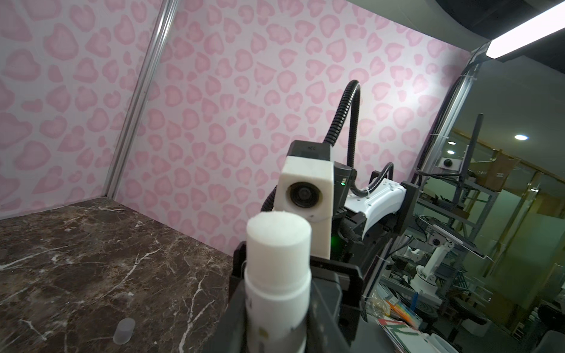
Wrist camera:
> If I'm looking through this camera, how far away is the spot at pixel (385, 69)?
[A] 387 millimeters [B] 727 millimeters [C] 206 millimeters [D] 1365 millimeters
[B]
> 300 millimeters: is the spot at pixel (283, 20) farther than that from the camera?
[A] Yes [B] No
[A]
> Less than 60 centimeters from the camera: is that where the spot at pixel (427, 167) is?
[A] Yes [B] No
[B]
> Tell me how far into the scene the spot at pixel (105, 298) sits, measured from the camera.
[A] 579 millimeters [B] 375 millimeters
[B]
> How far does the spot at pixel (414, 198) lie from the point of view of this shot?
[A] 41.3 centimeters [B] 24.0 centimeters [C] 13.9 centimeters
[A]
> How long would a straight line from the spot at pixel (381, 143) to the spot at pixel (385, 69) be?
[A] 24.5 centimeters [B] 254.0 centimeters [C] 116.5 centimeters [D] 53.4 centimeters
[A]
